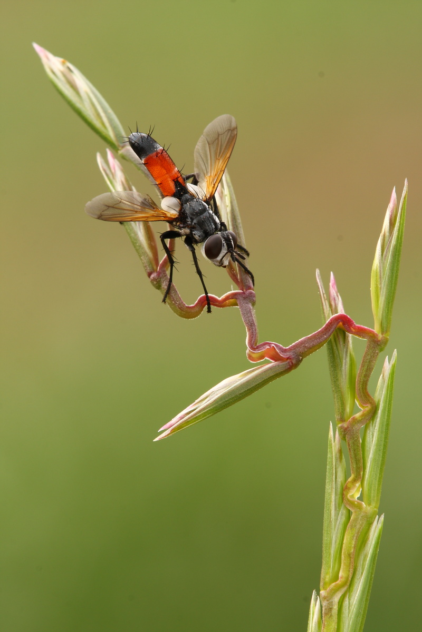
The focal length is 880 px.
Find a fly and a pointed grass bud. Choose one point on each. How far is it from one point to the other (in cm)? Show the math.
Fly: pixel (182, 198), depth ≈ 5.3 cm
Pointed grass bud: pixel (387, 263), depth ≈ 4.0 cm
Gap in the image plane ≈ 1.1 cm
Depth gap = 5.3 - 4.0 = 1.3 cm
Straight-line distance = sqrt(gap in the image plane^2 + depth gap^2) = sqrt(1.1^2 + 1.3^2) = 1.7 cm
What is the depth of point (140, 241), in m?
0.043
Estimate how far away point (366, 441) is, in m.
0.040
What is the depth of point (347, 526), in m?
0.039
